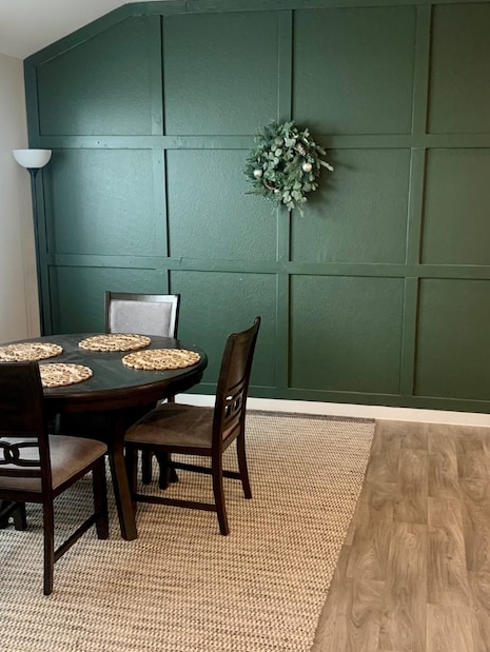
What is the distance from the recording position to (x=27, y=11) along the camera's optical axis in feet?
12.3

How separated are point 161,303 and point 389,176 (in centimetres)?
157

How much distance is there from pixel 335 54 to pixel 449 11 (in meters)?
0.68

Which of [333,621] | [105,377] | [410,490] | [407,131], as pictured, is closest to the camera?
[333,621]

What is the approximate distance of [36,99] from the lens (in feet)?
14.5

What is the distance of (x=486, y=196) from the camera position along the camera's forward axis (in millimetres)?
3867

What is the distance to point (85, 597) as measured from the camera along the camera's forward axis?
96.4 inches

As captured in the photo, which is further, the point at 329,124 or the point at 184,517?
the point at 329,124

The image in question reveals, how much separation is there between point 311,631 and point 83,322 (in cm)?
293

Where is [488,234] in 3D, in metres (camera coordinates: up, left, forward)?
(0.54, -1.44, 3.91)

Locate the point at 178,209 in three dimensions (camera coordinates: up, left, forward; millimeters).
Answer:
(762, 432, 4324)

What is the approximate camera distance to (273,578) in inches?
101

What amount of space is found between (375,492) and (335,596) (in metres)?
0.86

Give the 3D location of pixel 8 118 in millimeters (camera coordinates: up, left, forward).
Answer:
(1336, 1518, 4270)

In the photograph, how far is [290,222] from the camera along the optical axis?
4151 mm

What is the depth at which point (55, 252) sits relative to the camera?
4592mm

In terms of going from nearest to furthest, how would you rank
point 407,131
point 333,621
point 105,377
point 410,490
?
1. point 333,621
2. point 105,377
3. point 410,490
4. point 407,131

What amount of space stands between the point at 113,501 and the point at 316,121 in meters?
2.47

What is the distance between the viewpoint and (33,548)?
2791mm

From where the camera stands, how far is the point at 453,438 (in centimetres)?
393

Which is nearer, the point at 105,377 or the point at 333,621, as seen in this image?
the point at 333,621

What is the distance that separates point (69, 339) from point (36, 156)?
149cm
